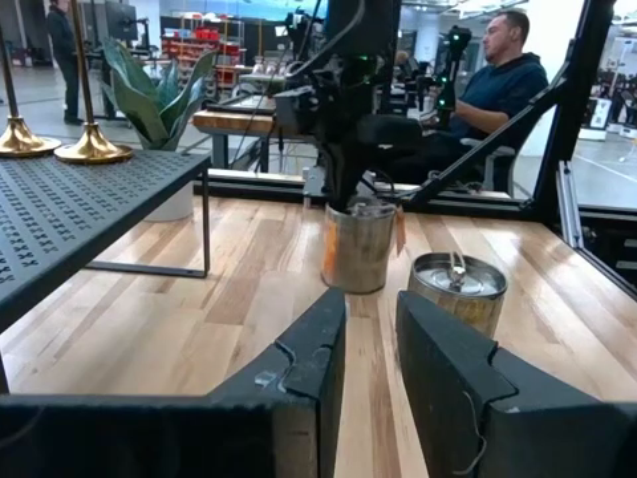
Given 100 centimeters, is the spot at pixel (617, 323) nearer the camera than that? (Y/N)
Y
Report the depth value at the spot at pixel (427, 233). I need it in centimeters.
Somewhere near 69.4 centimeters.
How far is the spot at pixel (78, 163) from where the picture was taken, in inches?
Around 16.5 inches.
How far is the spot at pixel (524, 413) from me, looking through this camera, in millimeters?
It's about 49 millimeters away.
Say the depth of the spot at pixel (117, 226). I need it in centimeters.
Approximately 29.5 centimeters.
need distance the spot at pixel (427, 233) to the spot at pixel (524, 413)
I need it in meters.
That's roughly 0.664 meters.
